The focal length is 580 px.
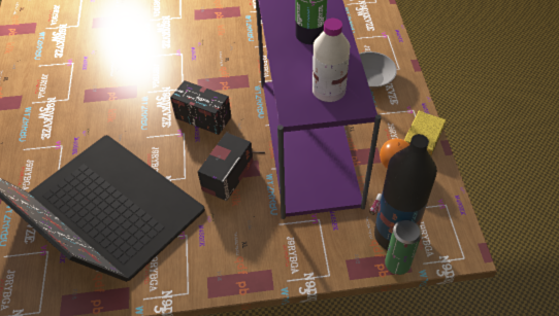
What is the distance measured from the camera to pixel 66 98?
1.479 metres

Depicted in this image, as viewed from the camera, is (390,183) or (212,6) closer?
(390,183)

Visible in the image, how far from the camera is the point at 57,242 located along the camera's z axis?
99.8 centimetres

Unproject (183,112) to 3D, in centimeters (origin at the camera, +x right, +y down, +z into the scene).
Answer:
(-22.8, -10.7, 139.3)

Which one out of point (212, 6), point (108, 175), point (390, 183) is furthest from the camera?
point (212, 6)

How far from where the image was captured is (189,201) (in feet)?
4.156

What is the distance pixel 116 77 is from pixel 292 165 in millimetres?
541

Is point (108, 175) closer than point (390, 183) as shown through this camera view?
No

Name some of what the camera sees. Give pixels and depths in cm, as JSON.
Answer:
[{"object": "box", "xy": [201, 107], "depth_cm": 134.7}, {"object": "can", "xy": [402, 246], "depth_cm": 106.6}]

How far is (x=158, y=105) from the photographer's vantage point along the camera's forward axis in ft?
4.784

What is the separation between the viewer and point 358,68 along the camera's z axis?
1.101 m

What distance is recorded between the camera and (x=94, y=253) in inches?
45.09

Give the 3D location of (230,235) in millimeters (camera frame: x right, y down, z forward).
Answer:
(-103, 163, 1226)

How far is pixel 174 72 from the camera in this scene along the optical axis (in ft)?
5.015

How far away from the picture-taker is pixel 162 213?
1.249 m

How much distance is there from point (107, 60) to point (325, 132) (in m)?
0.623

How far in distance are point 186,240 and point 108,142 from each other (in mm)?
327

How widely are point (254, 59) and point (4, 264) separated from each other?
770mm
